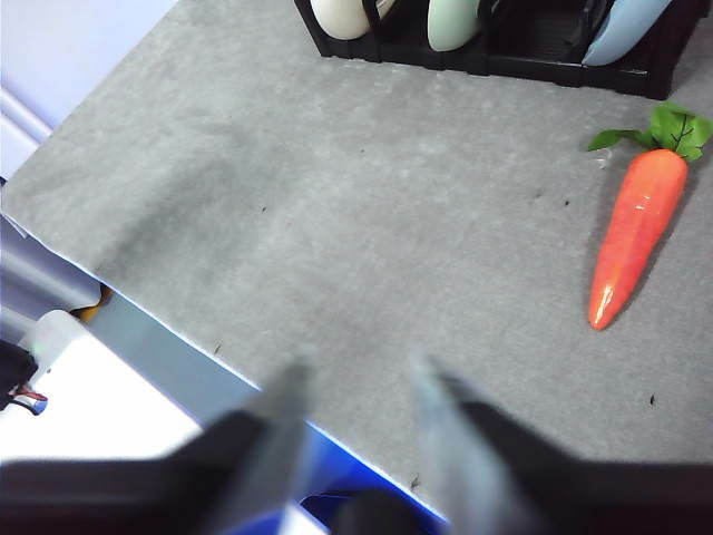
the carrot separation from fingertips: 31 cm
